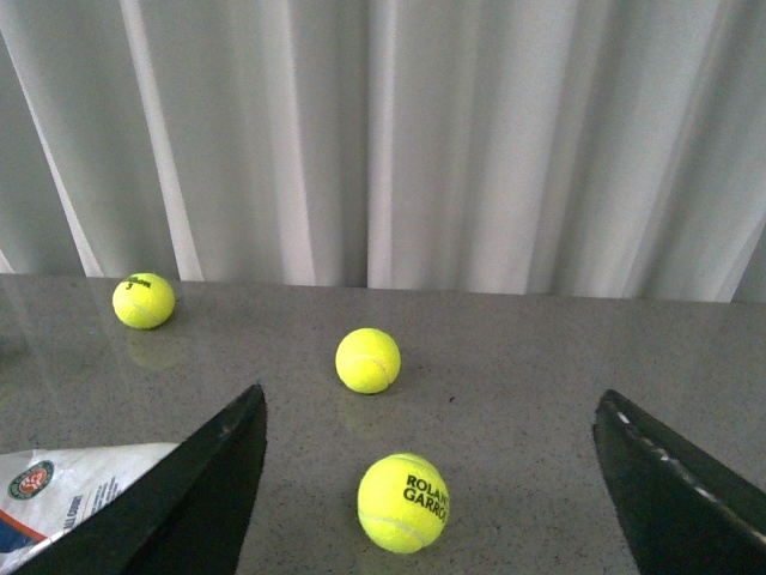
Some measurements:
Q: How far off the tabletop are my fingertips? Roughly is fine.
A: 0.27 metres
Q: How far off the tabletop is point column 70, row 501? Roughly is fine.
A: 0.06 metres
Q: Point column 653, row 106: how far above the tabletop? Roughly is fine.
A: 0.27 metres
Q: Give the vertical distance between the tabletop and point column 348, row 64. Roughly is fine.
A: 0.30 metres
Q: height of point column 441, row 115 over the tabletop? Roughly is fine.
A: 0.25 metres
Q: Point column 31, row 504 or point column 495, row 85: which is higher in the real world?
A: Point column 495, row 85
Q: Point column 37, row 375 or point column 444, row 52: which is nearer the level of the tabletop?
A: Point column 37, row 375
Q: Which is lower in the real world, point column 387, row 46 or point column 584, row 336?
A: Point column 584, row 336
